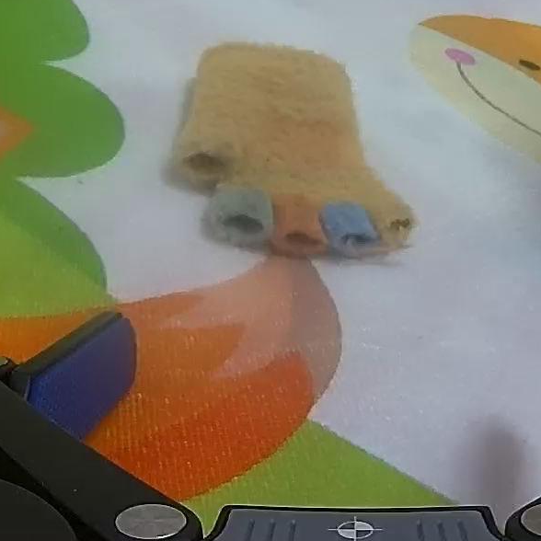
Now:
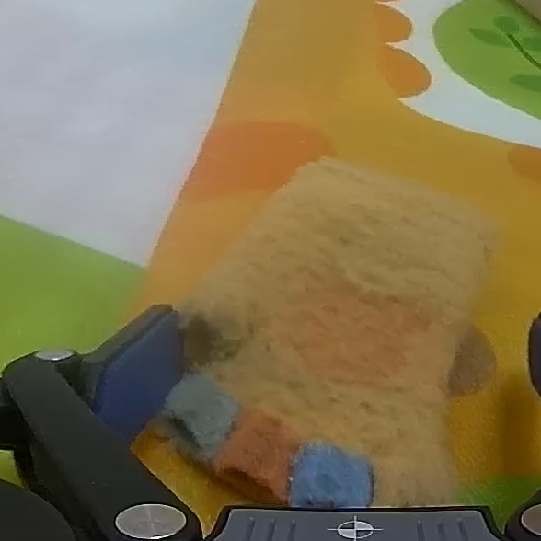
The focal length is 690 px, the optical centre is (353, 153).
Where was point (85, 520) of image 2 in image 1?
on the gripper
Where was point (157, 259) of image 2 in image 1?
out of view
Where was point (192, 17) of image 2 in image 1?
out of view
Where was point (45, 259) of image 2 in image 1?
out of view
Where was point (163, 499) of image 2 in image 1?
on the gripper
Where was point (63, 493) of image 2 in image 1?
on the gripper
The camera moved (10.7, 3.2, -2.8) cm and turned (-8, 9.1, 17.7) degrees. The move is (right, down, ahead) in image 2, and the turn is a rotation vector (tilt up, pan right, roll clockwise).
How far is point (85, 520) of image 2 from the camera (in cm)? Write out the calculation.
Same point in image 1: it moves with the camera, so can't triangulate
Depth by eye ≈ 6.2 cm
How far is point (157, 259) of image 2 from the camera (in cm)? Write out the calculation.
Same point in image 1: out of view, so can't triangulate
Depth by eye ≈ 18.2 cm
